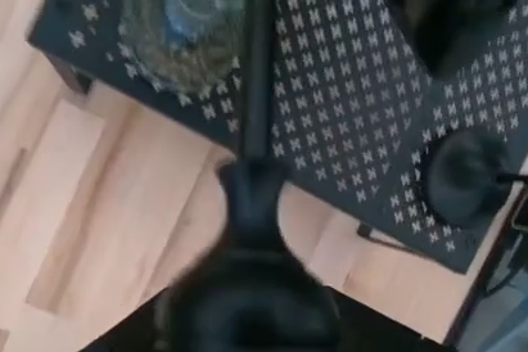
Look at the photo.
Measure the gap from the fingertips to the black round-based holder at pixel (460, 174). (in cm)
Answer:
About 22.9 cm straight-line.
